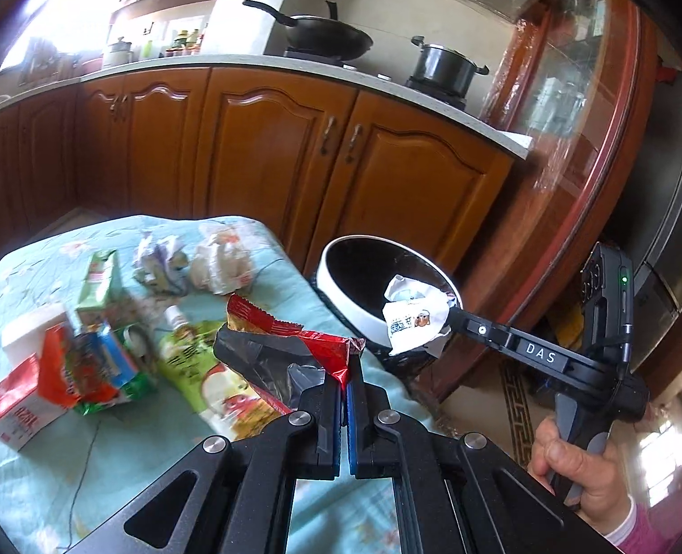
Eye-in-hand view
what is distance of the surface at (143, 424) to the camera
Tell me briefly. 16.0 cm or so.
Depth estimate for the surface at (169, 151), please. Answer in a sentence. It's about 78.9 cm away.
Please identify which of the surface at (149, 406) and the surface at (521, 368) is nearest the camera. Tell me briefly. Going with the surface at (149, 406).
